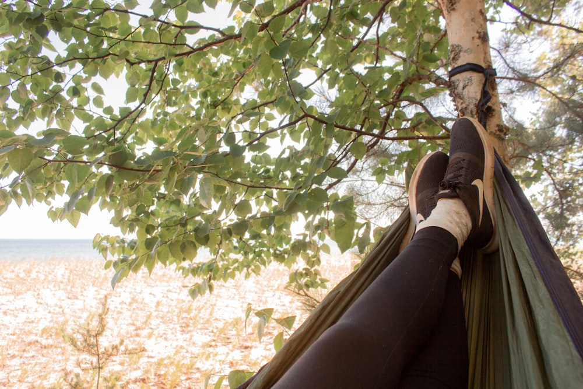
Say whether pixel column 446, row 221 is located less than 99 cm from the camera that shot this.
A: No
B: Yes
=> B
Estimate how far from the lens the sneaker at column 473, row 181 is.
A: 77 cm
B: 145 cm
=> A
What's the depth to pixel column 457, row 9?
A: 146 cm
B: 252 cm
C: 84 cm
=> C
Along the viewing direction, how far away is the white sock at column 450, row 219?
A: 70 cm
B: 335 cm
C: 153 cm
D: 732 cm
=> A
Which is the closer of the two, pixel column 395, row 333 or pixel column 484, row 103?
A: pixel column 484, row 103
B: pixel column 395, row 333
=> B
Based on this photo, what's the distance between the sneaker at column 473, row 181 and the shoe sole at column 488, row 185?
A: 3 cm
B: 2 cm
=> A
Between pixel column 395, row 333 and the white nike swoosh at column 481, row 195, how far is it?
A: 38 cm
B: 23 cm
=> A
